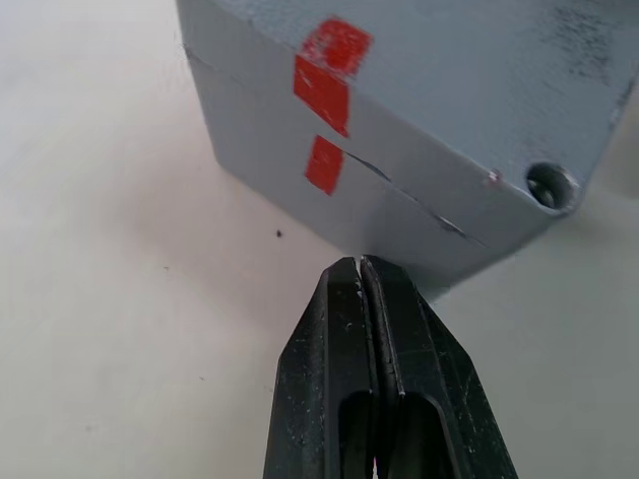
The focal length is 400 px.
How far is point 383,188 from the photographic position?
7.5cm

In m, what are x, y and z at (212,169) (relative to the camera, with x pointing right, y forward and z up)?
(-0.032, 0.121, 0.021)

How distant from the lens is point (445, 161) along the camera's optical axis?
0.062 meters

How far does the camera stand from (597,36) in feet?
0.225

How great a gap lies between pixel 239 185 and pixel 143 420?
6.7 cm

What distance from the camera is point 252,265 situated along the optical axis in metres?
0.113

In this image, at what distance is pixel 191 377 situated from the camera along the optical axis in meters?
0.101

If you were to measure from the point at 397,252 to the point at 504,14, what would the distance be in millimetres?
49

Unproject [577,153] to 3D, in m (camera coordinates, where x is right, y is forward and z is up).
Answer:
(0.040, 0.061, 0.013)

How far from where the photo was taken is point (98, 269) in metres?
0.108

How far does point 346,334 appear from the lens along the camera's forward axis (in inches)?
2.57

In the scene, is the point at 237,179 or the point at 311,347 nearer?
the point at 311,347

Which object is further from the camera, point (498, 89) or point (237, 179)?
point (237, 179)

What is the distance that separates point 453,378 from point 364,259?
0.033m

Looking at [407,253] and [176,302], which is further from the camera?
[176,302]

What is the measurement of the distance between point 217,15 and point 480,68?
0.146ft

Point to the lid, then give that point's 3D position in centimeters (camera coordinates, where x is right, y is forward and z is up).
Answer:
(432, 67), at (1.8, 6.3, 2.8)

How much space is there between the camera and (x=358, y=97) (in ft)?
0.210
